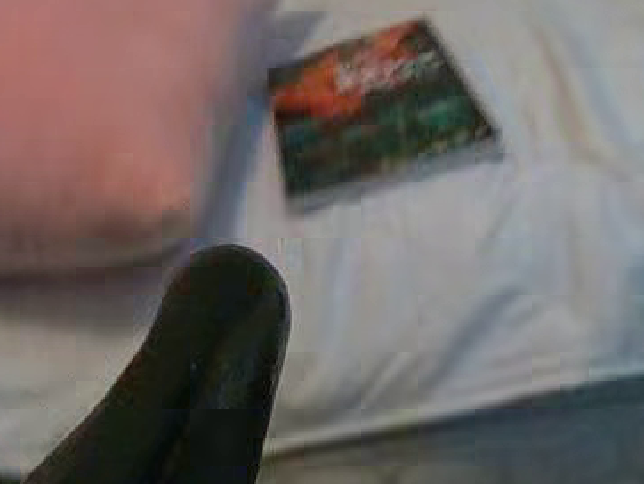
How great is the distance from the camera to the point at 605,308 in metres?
0.368

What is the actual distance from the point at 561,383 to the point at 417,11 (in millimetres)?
390

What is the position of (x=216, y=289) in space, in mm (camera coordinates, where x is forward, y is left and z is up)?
(92, 13, -6)

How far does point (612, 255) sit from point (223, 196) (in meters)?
0.250

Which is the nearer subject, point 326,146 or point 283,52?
point 326,146

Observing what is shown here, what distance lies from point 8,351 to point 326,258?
19.0 cm

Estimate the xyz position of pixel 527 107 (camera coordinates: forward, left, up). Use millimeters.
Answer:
(477, -137, 90)

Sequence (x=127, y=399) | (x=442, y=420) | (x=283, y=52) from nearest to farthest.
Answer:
(x=127, y=399), (x=442, y=420), (x=283, y=52)

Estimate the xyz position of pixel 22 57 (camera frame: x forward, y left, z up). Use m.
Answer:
(0.425, 0.161, 0.100)

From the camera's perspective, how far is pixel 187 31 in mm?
467

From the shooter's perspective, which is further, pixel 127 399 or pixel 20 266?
pixel 20 266

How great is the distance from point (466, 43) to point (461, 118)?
0.127 metres

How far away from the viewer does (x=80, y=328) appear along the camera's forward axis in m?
0.441

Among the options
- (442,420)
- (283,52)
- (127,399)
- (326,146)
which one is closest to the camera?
(127,399)

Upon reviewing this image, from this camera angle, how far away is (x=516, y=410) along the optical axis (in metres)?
0.374

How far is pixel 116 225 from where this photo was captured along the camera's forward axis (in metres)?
0.376

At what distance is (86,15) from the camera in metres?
0.452

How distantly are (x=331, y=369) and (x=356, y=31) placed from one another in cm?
35.1

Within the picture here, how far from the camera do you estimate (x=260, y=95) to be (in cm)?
57.8

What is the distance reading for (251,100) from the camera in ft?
1.881

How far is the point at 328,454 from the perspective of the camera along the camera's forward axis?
405mm

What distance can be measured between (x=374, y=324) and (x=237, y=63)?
0.209 metres

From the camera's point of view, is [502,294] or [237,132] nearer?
[502,294]
